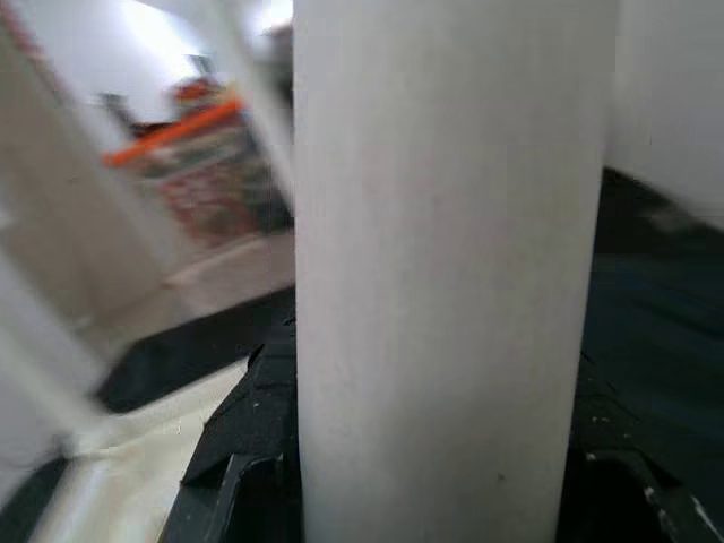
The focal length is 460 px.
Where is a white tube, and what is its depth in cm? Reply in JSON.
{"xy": [453, 272], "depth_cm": 5.2}
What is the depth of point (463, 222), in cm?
5.2
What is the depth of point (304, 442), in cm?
6.0
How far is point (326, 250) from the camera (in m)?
0.06
